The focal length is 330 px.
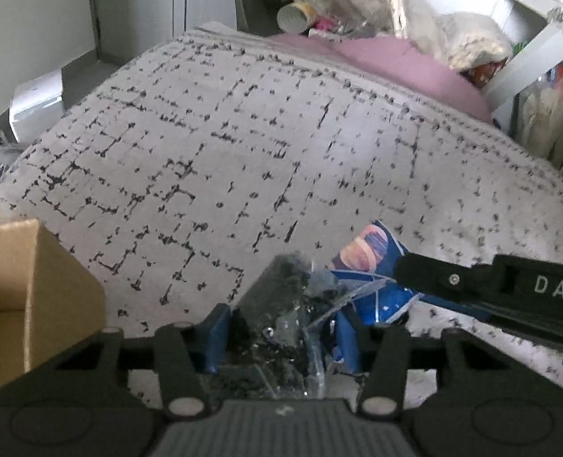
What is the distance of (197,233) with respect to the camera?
0.754 ft

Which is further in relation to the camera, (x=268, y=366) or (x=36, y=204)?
(x=36, y=204)

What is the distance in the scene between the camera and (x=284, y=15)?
20.02 inches

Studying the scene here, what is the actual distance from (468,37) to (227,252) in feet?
1.810

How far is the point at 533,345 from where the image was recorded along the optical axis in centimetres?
19.2

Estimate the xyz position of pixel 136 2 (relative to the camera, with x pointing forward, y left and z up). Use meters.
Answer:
(0.901, 0.526, 0.817)

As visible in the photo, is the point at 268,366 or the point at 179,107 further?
the point at 179,107

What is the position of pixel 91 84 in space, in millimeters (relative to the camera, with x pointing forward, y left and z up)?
(1045, 739, 563)

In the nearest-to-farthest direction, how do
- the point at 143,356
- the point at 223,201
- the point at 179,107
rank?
the point at 143,356 → the point at 223,201 → the point at 179,107

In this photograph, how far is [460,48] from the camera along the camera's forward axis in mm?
457

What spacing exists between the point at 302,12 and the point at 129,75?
0.347 metres

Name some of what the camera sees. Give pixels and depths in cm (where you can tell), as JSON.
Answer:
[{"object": "grey speckled bedspread", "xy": [242, 136], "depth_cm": 28.4}, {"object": "blue printed packet", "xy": [371, 259]}, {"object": "clear plastic bag", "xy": [279, 295]}, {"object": "pink pillow", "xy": [398, 65], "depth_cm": 42.4}]

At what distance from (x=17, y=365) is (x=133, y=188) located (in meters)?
0.160

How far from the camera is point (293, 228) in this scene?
243mm

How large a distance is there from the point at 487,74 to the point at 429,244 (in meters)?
0.469

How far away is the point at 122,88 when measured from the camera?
0.987ft

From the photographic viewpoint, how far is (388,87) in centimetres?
35.7

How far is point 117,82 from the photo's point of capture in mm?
307
